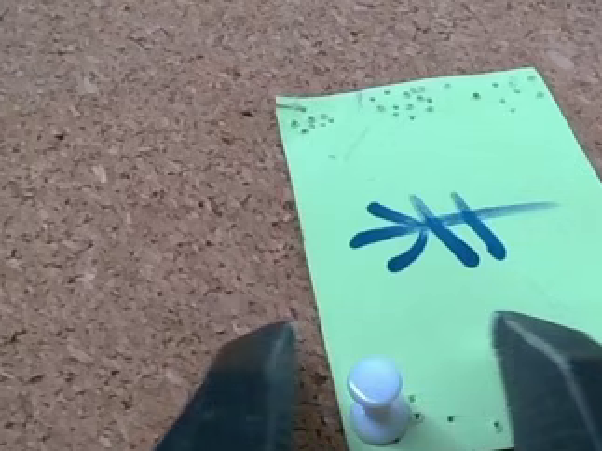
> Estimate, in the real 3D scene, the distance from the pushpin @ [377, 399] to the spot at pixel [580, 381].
26 millimetres
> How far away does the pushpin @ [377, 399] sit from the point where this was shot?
90 millimetres
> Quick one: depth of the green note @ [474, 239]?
120 millimetres
